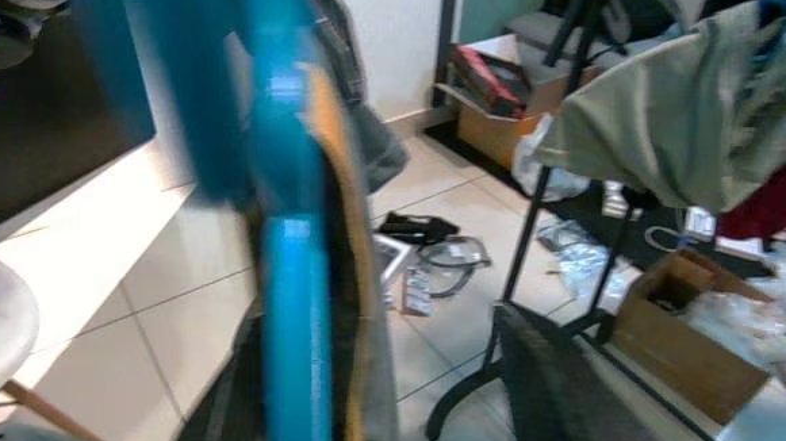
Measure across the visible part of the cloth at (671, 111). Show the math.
Actual span ≈ 17.7 cm
Edges: (641, 54), (723, 210)
Span in the image = √((723 − 641)² + (210 − 54)²) = 176 px
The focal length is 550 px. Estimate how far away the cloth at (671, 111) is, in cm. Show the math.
Depth = focal length × actual span / span in the image = 550 × 17.7 / 176 = 55.3 cm
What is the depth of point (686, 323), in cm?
106.7
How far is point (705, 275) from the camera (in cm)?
113.4
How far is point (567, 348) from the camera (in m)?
0.09
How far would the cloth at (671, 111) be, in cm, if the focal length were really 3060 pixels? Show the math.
Depth = focal length × actual span / span in the image = 3060 × 17.7 / 176 = 307.7 cm
